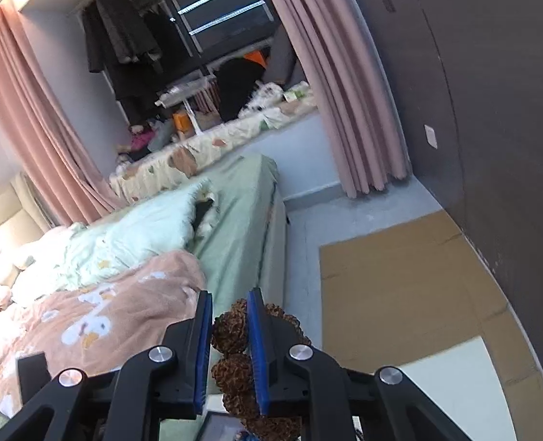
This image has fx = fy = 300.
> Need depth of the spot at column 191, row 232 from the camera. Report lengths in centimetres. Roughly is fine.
95 centimeters.
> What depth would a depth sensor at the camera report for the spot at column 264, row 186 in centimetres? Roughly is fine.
137 centimeters.
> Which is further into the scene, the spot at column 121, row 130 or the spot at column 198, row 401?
The spot at column 121, row 130.
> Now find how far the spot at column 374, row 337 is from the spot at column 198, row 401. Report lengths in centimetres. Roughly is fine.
100 centimeters.
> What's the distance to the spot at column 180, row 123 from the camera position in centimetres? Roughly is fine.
180 centimeters.
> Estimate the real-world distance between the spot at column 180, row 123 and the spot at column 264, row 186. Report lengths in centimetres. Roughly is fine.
85 centimeters.
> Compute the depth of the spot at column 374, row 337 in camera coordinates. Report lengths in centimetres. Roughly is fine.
93 centimeters.
